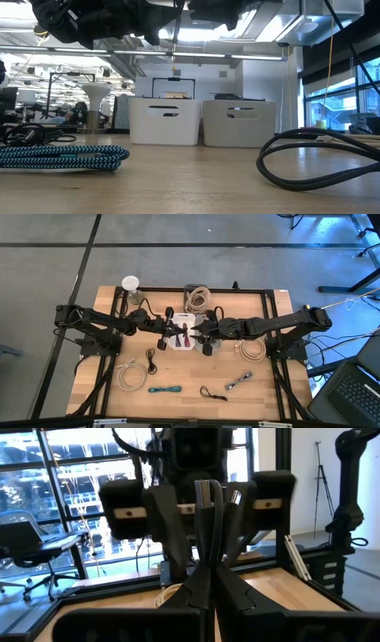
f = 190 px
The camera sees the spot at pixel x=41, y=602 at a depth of 227 centimeters.
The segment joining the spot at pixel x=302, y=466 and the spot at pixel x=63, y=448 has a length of 363 centimeters.
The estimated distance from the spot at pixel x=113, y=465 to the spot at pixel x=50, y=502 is 111 centimeters.
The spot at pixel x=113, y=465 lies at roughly 292 centimeters from the camera.
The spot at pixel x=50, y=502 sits 288 centimeters from the camera.
